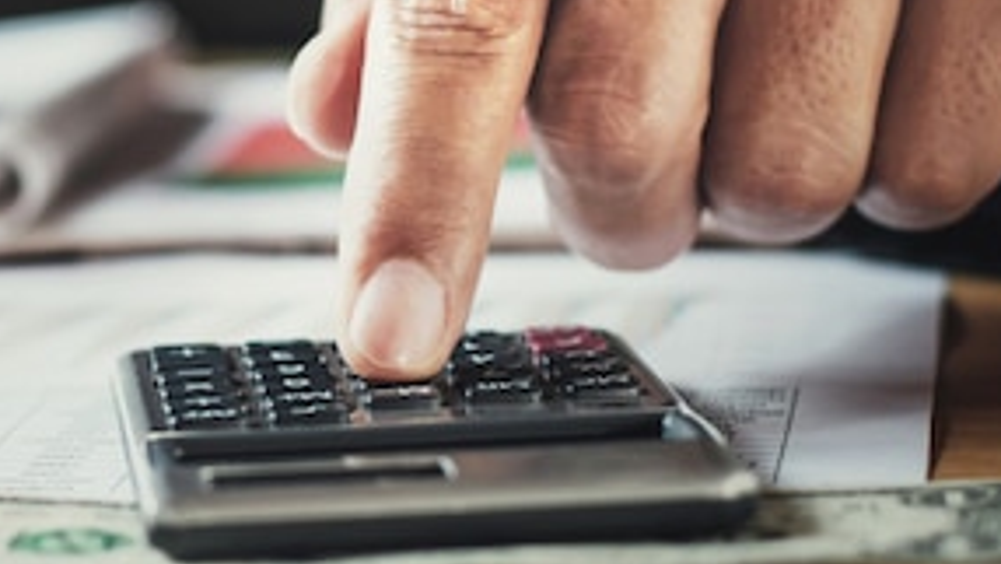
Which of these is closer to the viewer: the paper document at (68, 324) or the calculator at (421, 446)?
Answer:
calculator
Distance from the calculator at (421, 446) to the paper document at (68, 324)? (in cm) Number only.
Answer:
12
